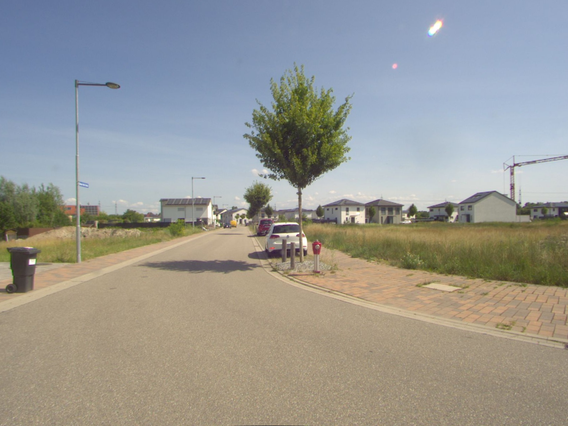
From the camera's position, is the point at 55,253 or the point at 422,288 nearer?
the point at 422,288

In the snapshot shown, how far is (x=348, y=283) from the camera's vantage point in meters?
8.85

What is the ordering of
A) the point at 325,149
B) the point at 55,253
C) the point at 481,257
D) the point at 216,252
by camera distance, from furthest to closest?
the point at 216,252 > the point at 55,253 > the point at 325,149 > the point at 481,257

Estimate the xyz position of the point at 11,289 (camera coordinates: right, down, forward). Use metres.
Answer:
(-5.78, 1.57, 7.15)

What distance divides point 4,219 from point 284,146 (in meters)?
52.9

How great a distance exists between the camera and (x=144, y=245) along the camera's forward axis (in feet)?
69.3

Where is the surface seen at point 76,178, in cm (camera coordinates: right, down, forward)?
(-755, -121, 1245)

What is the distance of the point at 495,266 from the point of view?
911cm

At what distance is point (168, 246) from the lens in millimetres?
20775

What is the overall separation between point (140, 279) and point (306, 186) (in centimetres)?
612

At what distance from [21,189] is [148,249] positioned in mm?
54169

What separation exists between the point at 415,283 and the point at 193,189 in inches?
1410

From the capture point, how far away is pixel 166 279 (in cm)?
940

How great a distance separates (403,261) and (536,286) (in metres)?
3.76

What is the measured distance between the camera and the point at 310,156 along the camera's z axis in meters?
11.0

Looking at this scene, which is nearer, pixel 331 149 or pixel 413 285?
pixel 413 285

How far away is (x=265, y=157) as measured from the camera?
11678 millimetres

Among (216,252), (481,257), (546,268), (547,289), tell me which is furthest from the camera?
(216,252)

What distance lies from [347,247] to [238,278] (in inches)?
307

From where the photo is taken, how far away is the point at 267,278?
9.77 meters

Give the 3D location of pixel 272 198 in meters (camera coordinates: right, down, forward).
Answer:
(-1.44, -1.66, 41.54)

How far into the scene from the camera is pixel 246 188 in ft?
134

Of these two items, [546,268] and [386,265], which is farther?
[386,265]
